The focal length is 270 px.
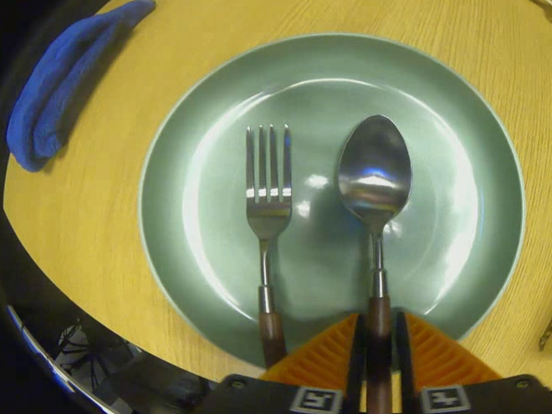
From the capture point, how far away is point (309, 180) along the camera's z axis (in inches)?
6.00

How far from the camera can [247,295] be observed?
0.508 feet

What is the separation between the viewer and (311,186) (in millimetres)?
152

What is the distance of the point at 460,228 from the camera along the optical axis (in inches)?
5.21

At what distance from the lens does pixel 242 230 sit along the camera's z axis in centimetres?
15.9

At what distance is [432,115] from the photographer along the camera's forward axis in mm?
139

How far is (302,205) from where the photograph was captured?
0.154 metres

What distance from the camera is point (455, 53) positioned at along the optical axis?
0.146 metres
